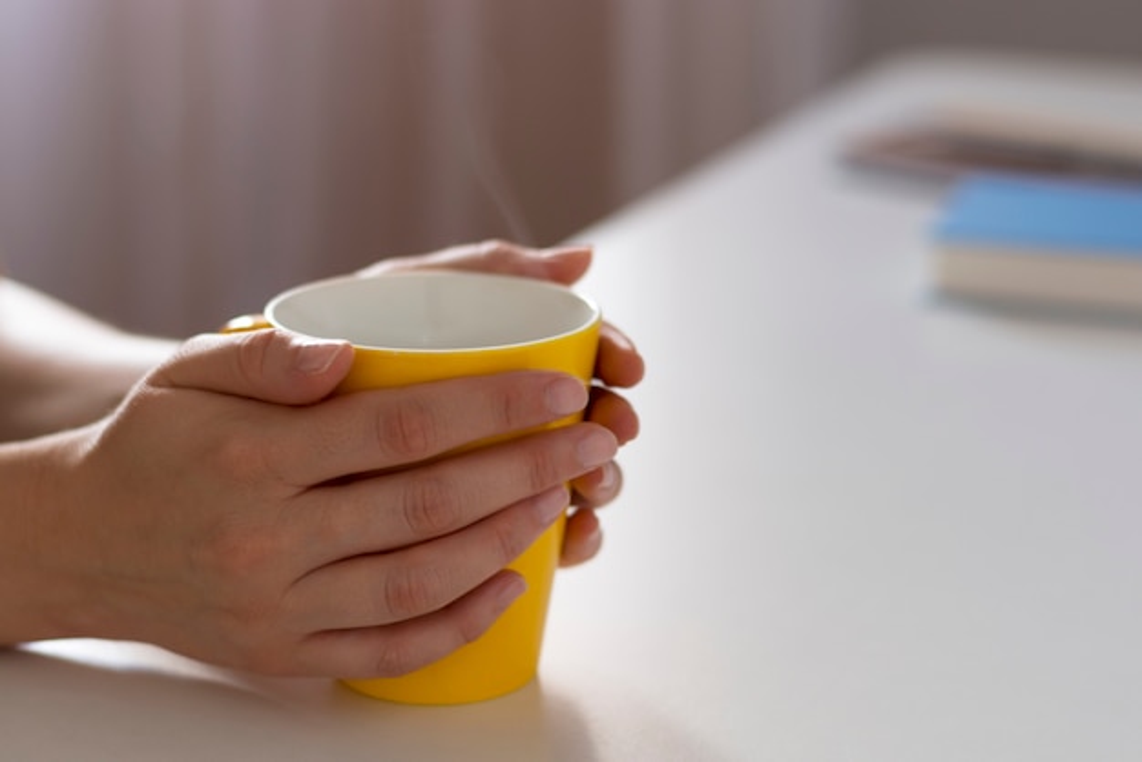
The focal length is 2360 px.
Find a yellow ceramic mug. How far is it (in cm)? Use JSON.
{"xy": [440, 350], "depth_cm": 59.9}
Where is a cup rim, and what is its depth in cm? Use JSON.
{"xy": [435, 276], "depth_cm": 65.5}
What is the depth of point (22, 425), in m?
0.736
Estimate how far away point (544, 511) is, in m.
0.604
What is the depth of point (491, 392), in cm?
58.9
